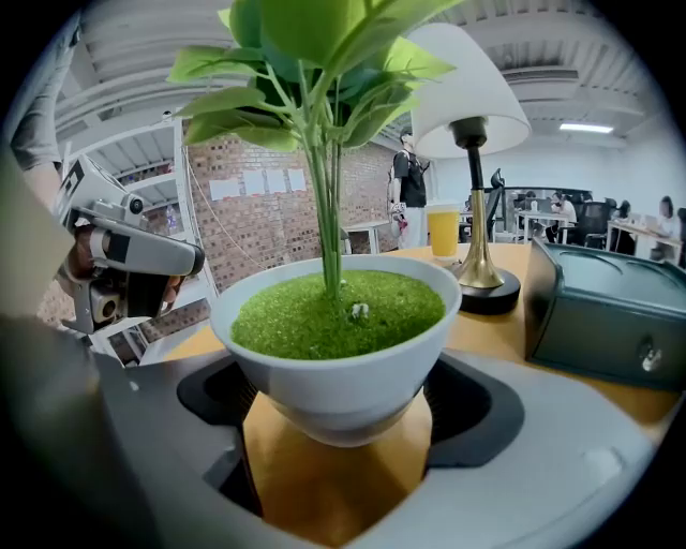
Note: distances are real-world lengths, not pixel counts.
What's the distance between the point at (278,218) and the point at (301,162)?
0.85 m

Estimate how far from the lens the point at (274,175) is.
1.70 m

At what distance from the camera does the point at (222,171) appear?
1.32 m

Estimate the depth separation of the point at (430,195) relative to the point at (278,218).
2.30 m

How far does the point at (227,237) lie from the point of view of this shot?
1.49 m

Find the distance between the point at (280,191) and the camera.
1.79 m

